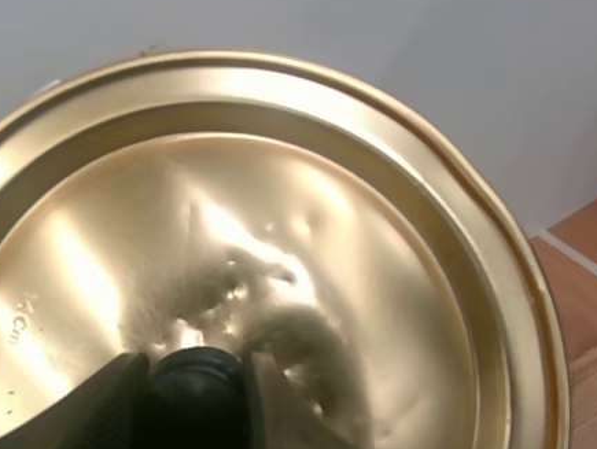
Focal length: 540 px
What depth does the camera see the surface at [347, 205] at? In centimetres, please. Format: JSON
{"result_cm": 14.5}
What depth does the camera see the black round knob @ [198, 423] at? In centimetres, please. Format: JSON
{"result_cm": 11.2}
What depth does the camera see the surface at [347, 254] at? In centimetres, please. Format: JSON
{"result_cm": 14.4}
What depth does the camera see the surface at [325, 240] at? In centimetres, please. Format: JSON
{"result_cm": 14.4}
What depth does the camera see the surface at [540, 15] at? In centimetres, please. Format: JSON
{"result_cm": 47.1}
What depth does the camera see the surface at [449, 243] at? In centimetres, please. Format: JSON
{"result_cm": 14.1}
